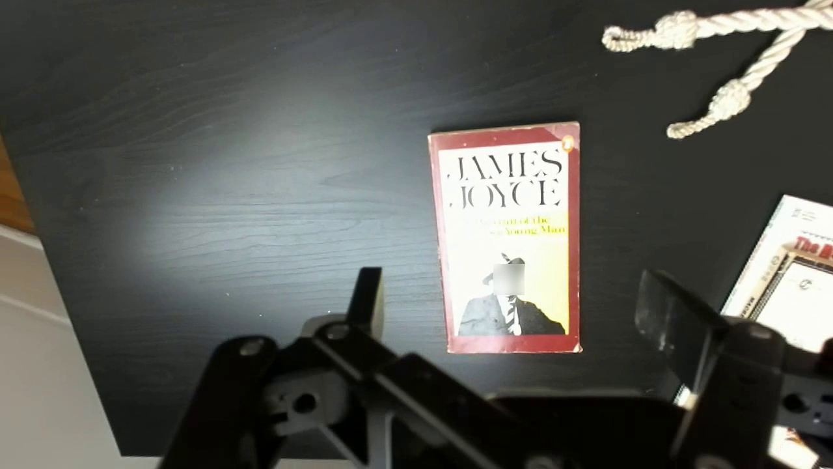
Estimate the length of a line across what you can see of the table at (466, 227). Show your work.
Real span ≈ 59.5 cm
Endpoints: (38, 227), (761, 227)
Apparent span = 761 − 38 = 723 px
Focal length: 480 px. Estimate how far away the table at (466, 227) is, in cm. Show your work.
Distance from the camera = focal length × real span / apparent span = 480 × 59.5 / 723 = 39.5 cm
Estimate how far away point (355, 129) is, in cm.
36.3
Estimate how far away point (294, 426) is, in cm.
11.6
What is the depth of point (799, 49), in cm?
30.5
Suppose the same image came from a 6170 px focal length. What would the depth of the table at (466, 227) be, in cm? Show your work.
Distance from the camera = focal length × real span / apparent span = 6170 × 59.5 / 723 = 507.8 cm
